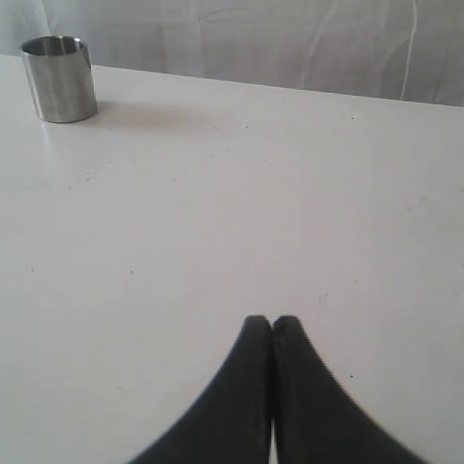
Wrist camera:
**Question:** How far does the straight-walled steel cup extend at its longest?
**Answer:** It measures roughly 4.3 inches.

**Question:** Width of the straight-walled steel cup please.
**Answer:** About 2.7 inches.

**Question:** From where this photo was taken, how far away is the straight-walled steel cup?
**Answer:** Roughly 22.3 inches from the viewpoint.

